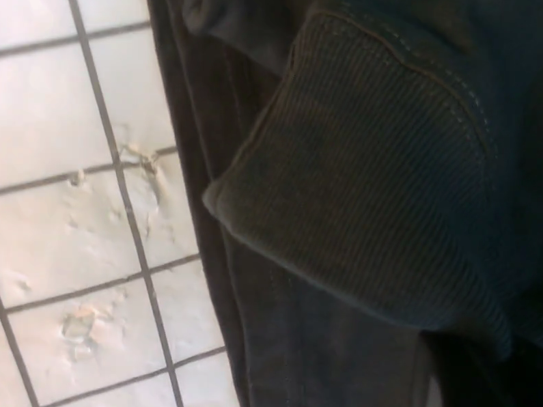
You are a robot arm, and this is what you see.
> how far away is the tablecloth seen at (9, 235) from the camera in this shot
Measure in millimetres. No need to be exact. Number only.
190
> Between the surface at (63, 220) and the surface at (193, 374), which is further from where the shot was taken?
surface at (193, 374)
> Depth reading at the surface at (441, 334), in millimetres? No need to be exact. Number only.
112
> Tell me how far into the scene the surface at (20, 389) sits, measured from the camera. Measure in millimetres. No need to be exact. Number only.
207
> does the camera sit more than 100 mm from the surface at (255, 15)
yes
> distance the tablecloth seen at (9, 235) and the surface at (193, 374)
Measure in millimetres. No need to be exact. Number only.
83
> How far is the surface at (20, 389) away from the surface at (63, 220), in millimetres? No need to be exact. Number only.
63
